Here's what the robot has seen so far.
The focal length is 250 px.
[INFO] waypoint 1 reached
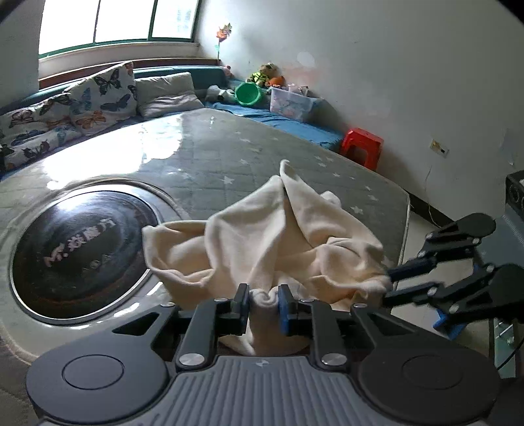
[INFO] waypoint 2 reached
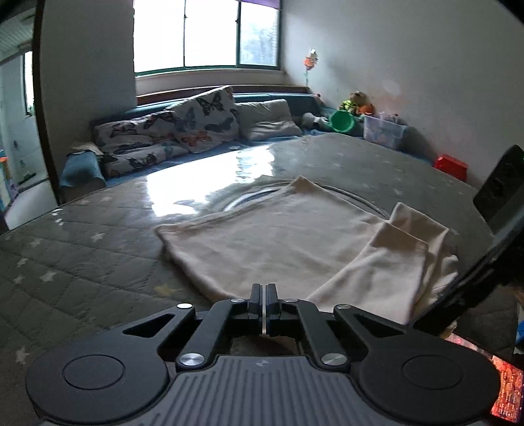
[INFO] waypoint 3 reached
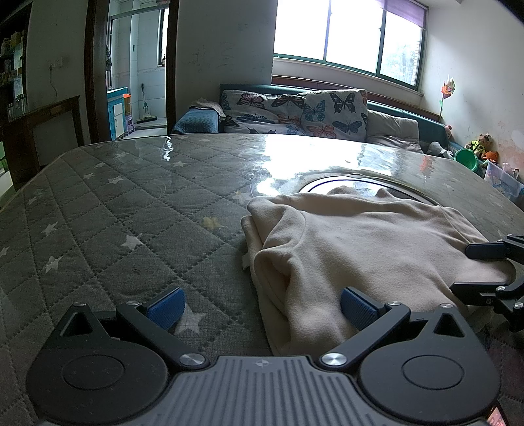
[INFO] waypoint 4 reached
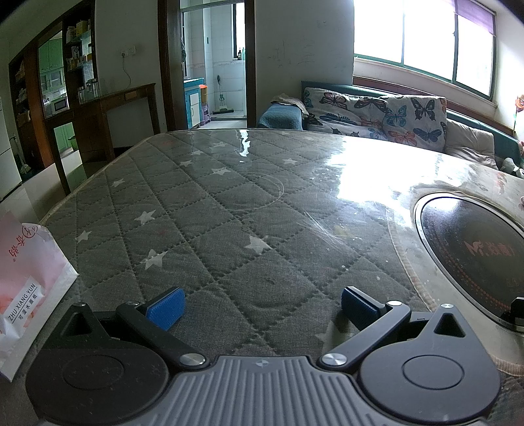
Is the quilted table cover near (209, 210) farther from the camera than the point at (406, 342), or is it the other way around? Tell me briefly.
The quilted table cover near (209, 210), it's more distant.
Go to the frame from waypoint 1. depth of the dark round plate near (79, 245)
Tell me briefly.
9.4 inches or so.
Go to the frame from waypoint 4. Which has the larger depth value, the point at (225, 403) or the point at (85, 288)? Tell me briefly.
The point at (85, 288), it's more distant.
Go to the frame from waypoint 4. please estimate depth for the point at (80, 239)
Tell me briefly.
Looks like 8.2 inches.
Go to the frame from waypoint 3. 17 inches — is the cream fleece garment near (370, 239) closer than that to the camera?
yes
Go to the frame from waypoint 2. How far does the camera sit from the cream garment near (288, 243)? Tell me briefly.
Somewhere near 11.5 inches.
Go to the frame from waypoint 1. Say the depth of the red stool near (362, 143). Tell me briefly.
66.3 inches.
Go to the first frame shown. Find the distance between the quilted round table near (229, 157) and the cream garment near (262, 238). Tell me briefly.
roughly 10.4 inches
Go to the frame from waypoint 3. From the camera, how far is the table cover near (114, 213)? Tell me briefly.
Close to 9.3 inches.
